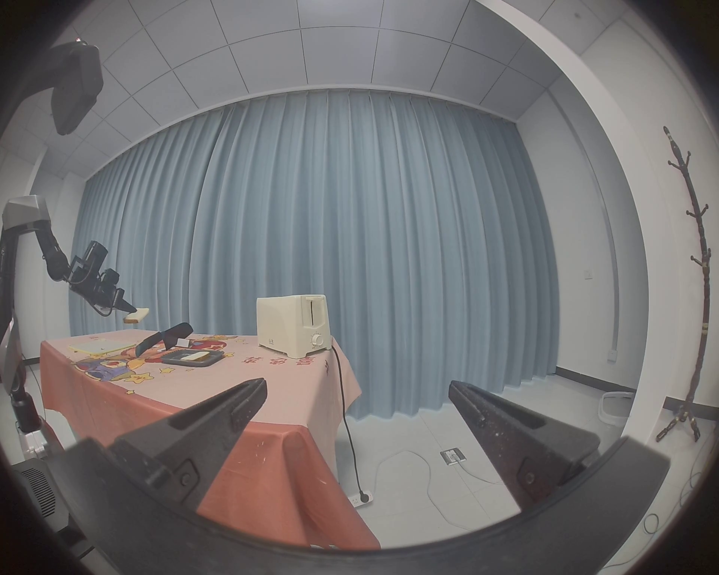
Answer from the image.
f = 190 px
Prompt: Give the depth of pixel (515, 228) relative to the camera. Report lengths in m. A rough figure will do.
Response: It's roughly 1.36m from the lens.

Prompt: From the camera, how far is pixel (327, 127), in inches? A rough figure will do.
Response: Pixel (327, 127) sits about 52in away.

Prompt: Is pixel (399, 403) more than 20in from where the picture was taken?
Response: Yes

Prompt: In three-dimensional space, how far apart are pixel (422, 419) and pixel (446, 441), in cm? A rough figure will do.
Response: My estimate is 27cm.

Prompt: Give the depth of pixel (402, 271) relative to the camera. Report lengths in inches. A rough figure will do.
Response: Roughly 52in from the viewpoint.

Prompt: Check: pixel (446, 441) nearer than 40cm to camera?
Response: No

